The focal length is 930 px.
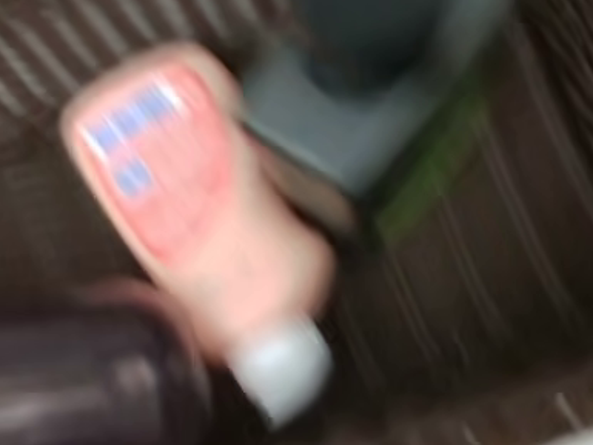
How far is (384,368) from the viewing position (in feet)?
0.92

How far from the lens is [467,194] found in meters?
0.29

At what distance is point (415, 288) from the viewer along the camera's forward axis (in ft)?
0.94

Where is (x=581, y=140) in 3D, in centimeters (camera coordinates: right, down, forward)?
(8.8, -2.5, 29.1)

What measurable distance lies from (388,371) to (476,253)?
46 millimetres

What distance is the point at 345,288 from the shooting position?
0.960 ft

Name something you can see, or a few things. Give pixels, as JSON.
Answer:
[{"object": "pink tube", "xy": [202, 208]}, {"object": "dark grey bottle", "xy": [370, 39]}]

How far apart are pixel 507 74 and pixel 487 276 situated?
6.6 centimetres

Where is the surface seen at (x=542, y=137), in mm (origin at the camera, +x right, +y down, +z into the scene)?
(77, -26, 293)

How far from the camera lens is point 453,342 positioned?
28.0cm

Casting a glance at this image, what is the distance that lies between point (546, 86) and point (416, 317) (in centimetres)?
8.4

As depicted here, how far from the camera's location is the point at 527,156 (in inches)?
11.54

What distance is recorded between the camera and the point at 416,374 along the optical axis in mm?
279

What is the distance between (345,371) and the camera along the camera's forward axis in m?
0.28
